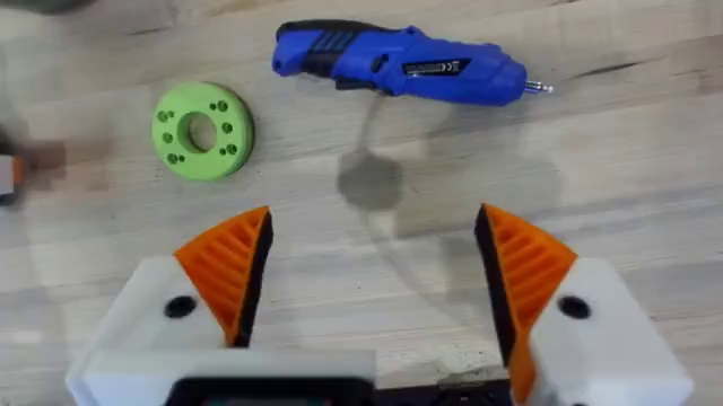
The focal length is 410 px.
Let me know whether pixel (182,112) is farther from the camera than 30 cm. yes
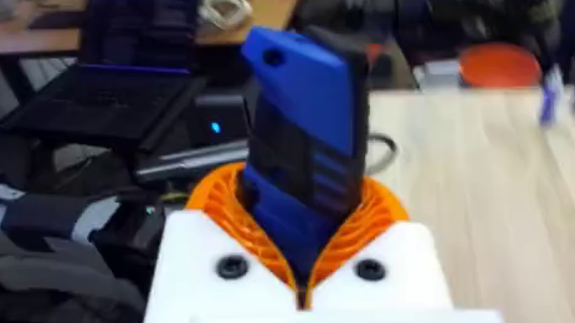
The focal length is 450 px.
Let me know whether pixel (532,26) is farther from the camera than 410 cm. no
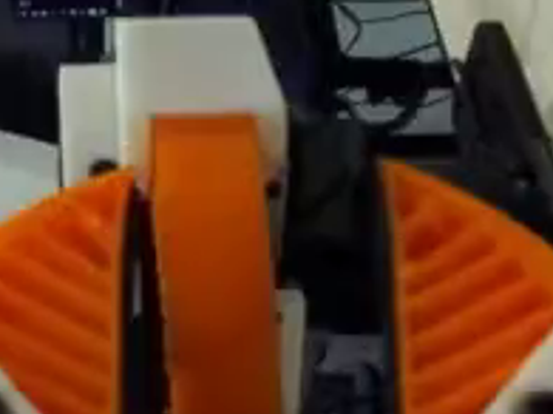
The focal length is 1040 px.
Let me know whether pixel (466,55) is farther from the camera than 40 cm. yes
